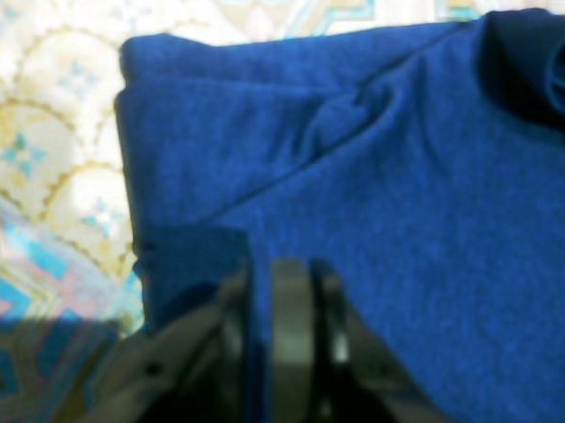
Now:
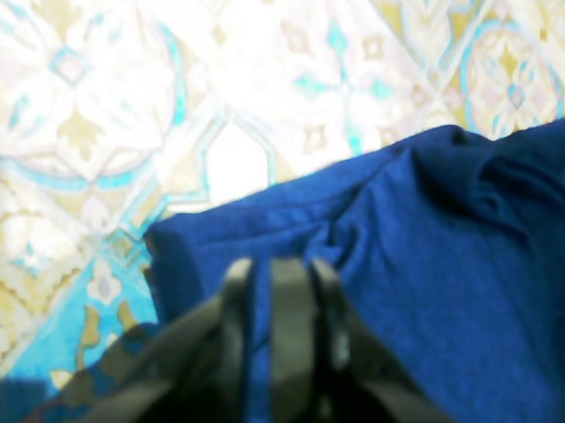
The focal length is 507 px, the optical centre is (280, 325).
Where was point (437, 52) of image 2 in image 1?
out of view
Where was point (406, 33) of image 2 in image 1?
out of view
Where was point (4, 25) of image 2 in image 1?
out of view
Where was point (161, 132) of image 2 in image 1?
out of view
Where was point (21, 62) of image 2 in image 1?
out of view
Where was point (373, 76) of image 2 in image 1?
out of view
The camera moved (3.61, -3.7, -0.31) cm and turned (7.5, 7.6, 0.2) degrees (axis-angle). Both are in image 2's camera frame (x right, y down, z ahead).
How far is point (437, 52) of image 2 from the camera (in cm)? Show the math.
In image 1: out of view, so can't triangulate
Depth by eye ≈ 25.5 cm
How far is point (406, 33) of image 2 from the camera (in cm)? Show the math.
In image 1: out of view, so can't triangulate
Depth by eye ≈ 24.5 cm
